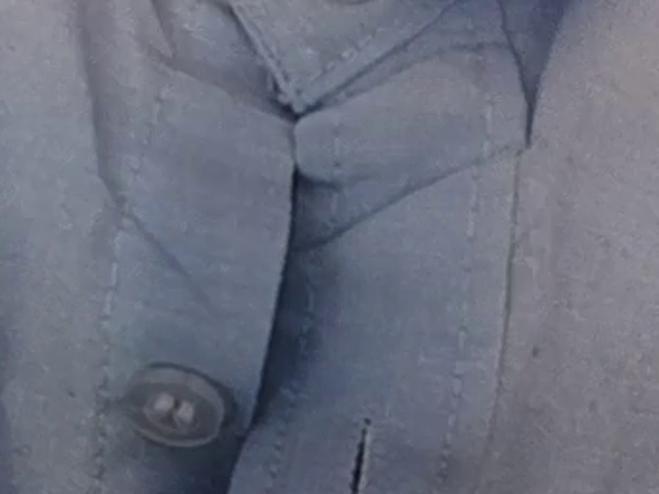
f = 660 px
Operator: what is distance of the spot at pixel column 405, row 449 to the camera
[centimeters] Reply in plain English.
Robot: The depth of the spot at pixel column 405, row 449 is 9.4 centimeters.
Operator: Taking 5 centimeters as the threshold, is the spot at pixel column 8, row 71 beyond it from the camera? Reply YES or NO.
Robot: YES
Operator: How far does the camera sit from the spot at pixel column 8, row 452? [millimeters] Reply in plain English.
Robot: The spot at pixel column 8, row 452 appears at a camera distance of 85 millimeters.
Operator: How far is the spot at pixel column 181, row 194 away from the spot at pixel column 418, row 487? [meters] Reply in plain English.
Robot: distance from the spot at pixel column 181, row 194 to the spot at pixel column 418, row 487 is roughly 0.056 meters
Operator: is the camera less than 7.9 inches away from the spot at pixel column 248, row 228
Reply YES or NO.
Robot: YES
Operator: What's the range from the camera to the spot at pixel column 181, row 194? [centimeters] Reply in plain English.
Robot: From where the picture was taken, the spot at pixel column 181, row 194 is about 9.1 centimeters away.
